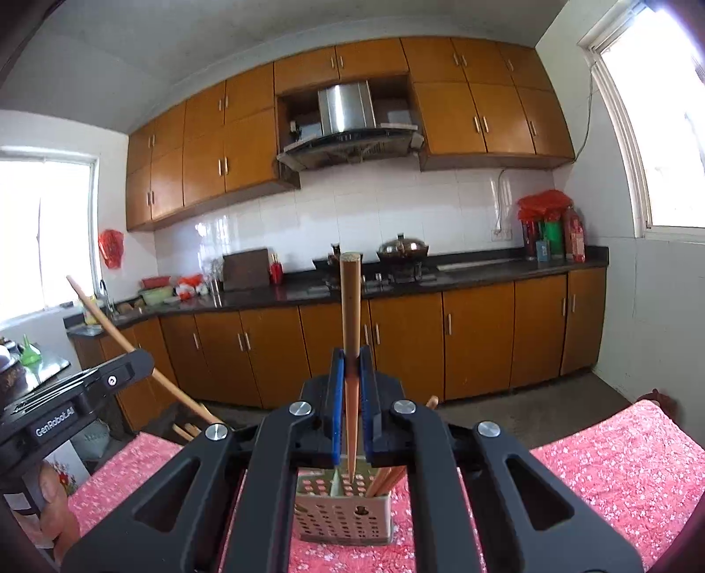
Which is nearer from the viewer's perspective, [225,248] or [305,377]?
[305,377]

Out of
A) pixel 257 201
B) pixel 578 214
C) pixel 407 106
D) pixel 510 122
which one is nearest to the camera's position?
pixel 510 122

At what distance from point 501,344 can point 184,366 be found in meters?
2.104

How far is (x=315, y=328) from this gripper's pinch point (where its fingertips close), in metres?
1.356

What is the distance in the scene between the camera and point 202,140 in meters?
1.584

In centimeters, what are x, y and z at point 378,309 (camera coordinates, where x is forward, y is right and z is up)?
(139.7, 13.5, -11.8)

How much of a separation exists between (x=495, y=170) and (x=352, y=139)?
3.664 ft

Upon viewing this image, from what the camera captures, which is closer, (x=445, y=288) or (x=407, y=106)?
(x=445, y=288)

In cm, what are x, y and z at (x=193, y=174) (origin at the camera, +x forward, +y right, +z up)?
(163.7, -117.0, 82.7)

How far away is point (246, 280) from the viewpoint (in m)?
2.012

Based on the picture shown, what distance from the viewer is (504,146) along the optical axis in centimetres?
133.7

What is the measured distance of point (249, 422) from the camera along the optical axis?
1520 mm

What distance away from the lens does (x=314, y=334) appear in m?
1.464

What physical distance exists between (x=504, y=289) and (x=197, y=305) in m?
1.909

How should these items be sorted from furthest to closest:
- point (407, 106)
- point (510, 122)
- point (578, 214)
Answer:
point (407, 106) → point (578, 214) → point (510, 122)

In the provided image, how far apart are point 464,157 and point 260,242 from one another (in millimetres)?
1594

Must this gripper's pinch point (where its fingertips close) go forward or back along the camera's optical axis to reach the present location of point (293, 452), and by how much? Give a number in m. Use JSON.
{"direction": "back", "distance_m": 0.066}

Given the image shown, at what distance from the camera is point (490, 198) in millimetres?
1751

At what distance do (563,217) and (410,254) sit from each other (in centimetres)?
116.0

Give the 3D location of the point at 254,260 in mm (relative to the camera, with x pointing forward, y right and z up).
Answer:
(2002, -755, 203)

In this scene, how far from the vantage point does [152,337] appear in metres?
1.545

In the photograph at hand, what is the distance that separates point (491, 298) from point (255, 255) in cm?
166.1

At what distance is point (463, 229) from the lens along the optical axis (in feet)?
5.955

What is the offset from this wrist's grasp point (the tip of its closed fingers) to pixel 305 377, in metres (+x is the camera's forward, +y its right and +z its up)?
(1.391, -0.275, -0.495)

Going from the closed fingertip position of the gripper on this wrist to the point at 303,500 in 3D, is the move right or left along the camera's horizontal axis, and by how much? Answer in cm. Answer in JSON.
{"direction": "left", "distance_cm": 5.3}

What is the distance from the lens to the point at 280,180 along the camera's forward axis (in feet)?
5.312

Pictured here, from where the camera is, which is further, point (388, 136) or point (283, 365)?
point (283, 365)
